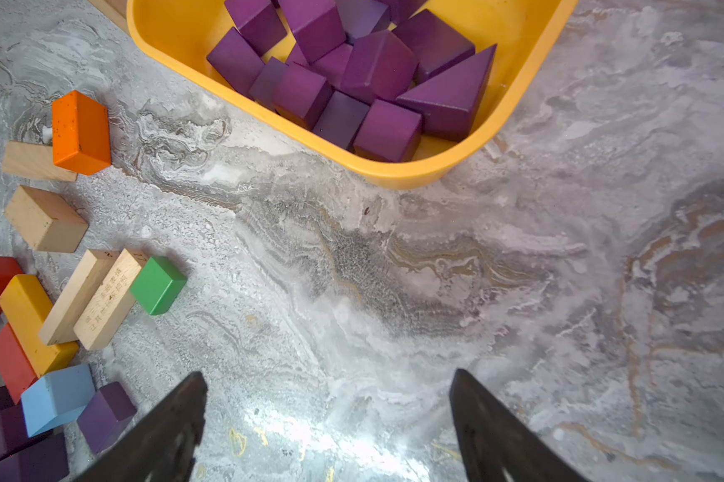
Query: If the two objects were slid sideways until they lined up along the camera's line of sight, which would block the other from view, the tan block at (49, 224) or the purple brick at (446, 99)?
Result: The purple brick.
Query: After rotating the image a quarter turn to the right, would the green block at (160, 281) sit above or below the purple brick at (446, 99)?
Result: Above.
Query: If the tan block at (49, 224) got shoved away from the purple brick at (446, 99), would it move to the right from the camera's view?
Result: No.
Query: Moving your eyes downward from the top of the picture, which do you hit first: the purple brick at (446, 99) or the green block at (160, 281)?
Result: The purple brick.
